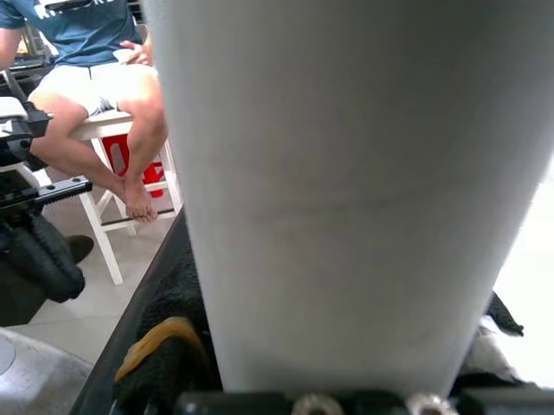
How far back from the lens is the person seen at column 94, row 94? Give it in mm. approx. 1050 mm
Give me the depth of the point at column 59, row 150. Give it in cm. approx. 96.9 cm
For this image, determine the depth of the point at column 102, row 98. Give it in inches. approx. 42.0 in
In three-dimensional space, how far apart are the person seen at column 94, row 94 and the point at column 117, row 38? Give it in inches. approx. 7.2 in
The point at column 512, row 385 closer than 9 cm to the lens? yes
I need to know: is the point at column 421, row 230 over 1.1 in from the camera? yes
